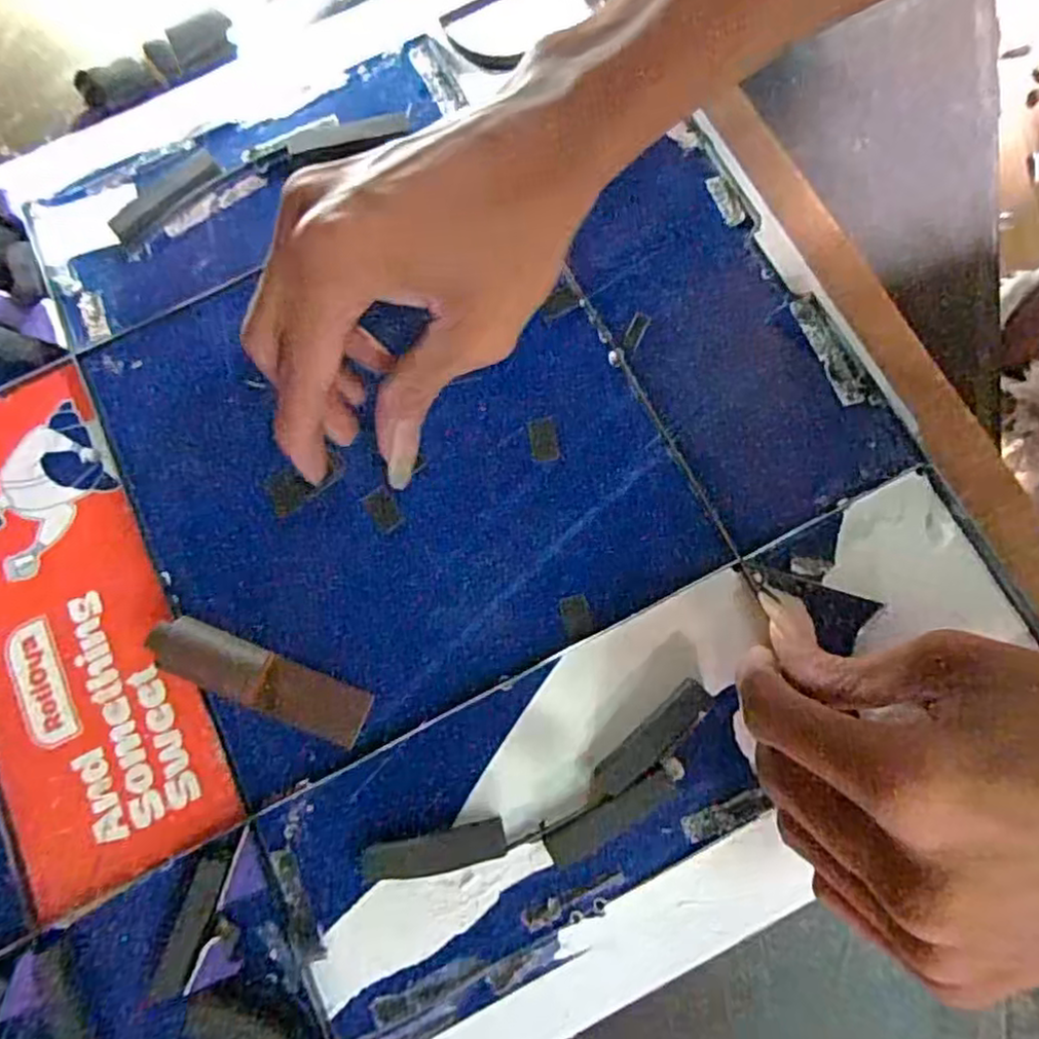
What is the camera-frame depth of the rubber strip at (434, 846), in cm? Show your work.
Edge pixels: (361, 872), (506, 837)
Real span parallel to the image plane ≈ 5.1 cm
Span in the image = √((506 − 361)² + (872 − 837)²) = 149 px
Focal length ≈ 700 px
Distance = focal length × real span / span in the image = 700 × 5.1 / 149 = 24.0 cm
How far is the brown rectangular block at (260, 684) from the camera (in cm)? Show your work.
Edge pixels: (147, 634), (365, 725)
Real span parallel to the image plane ≈ 8.4 cm
Span in the image = √((365 − 147)² + (725 − 634)²) = 236 px
Distance = focal length × real span / span in the image = 700 × 8.4 / 236 = 24.9 cm
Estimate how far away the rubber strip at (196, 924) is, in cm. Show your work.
Edge pixels: (223, 845), (158, 1002)
Real span parallel to the image plane ≈ 5.7 cm
Span in the image = √((223 − 158)² + (1002 − 845)²) = 170 px
Distance = focal length × real span / span in the image = 700 × 5.7 / 170 = 23.5 cm
